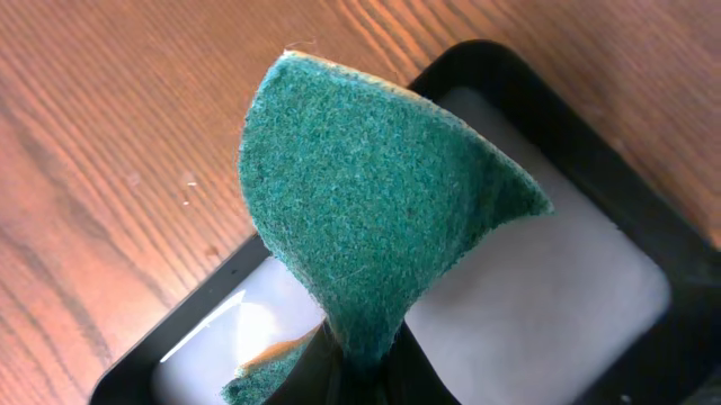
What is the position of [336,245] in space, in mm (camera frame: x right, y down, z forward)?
(-6, 9, 75)

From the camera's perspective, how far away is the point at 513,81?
0.597 feet

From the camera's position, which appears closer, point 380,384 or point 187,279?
point 380,384

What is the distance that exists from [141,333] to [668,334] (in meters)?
0.28

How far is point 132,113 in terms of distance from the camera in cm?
21.7

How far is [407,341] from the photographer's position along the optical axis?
75 millimetres

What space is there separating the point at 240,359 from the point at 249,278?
0.149 ft

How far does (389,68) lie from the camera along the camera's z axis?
21.4 centimetres

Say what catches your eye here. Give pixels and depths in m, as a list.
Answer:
- pale wet floor (541,294): 0.201 m
- folded green sponge (366,192): 0.075 m

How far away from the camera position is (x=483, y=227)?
0.08 meters

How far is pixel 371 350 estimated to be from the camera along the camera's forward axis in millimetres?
74

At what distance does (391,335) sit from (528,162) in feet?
0.54

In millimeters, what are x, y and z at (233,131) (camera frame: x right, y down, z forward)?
(-76, -42, 214)

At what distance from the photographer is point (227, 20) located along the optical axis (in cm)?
21.9

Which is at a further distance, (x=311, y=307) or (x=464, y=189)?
(x=311, y=307)

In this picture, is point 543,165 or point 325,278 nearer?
point 325,278

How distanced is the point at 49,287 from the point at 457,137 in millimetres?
253

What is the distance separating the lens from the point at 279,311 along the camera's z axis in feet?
0.67
